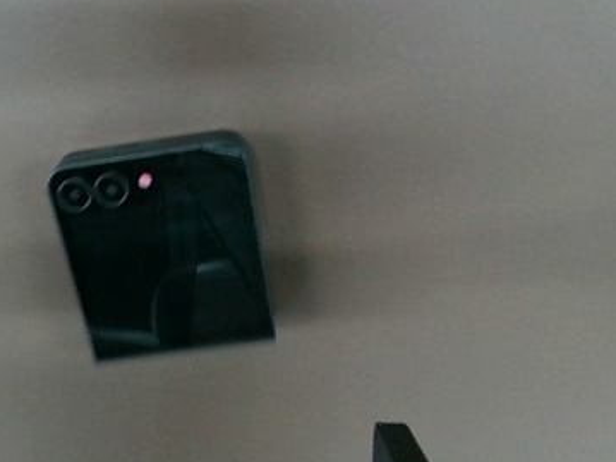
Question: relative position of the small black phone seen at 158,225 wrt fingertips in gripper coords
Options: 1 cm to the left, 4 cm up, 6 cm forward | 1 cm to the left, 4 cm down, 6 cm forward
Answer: 1 cm to the left, 4 cm up, 6 cm forward

